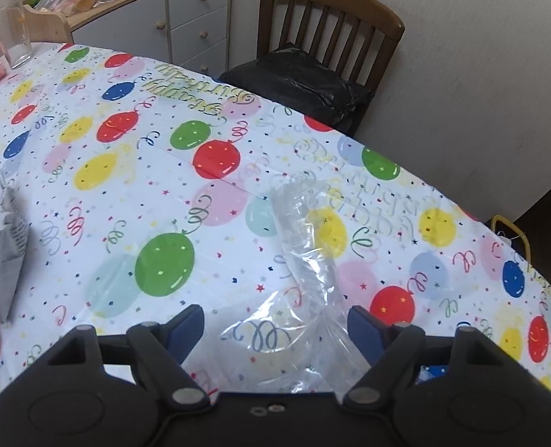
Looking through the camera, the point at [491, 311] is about 21.3 centimeters away.
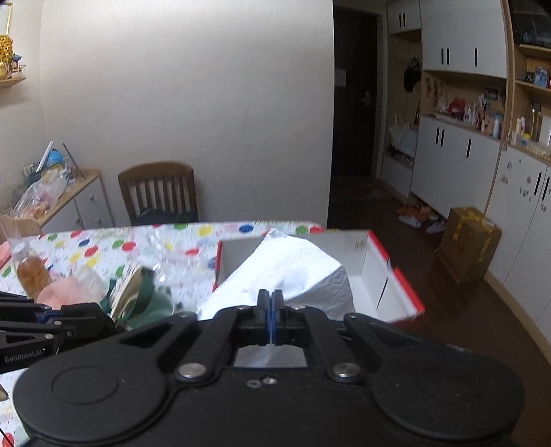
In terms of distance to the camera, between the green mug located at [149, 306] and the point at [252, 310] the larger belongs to the green mug located at [149, 306].
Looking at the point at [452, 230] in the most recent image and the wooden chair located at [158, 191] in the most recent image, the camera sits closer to the wooden chair located at [158, 191] in the most recent image.
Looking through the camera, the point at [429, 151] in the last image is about 201.4 centimeters away.
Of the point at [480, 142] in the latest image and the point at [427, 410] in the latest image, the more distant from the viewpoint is the point at [480, 142] in the latest image.
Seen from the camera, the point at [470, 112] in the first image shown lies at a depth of 73.9 centimeters.
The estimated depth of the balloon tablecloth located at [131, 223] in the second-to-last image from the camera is 21.9 centimeters.
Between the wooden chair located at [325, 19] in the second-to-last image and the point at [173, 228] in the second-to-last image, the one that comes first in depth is the point at [173, 228] in the second-to-last image.
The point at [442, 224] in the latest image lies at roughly 206.8 centimeters from the camera.
